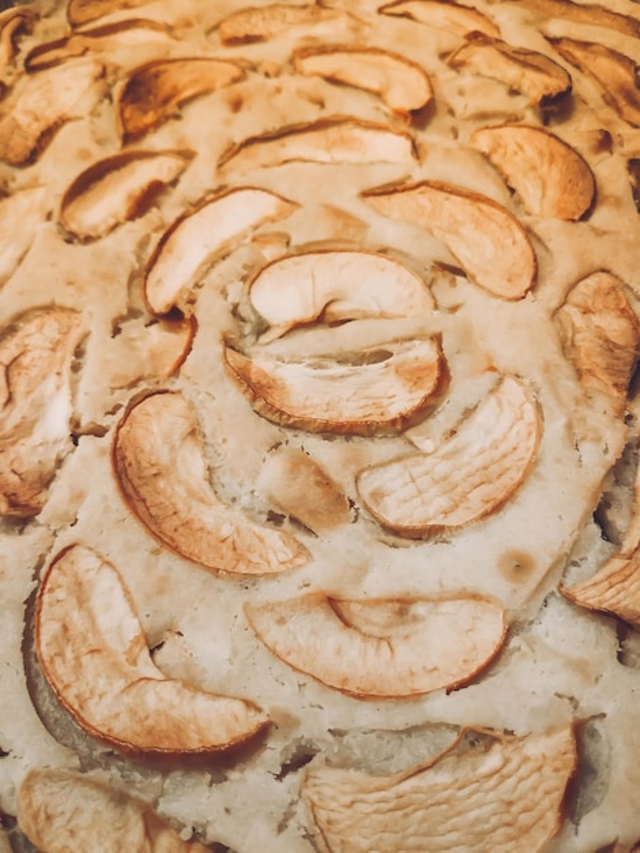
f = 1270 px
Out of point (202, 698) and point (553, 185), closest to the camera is point (202, 698).
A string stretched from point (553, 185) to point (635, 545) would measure 126 mm.
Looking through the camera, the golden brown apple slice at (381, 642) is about 318 mm away.
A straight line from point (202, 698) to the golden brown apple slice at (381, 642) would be 46 mm long.
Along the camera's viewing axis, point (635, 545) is 334 mm out.
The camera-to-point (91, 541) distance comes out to 333 mm.
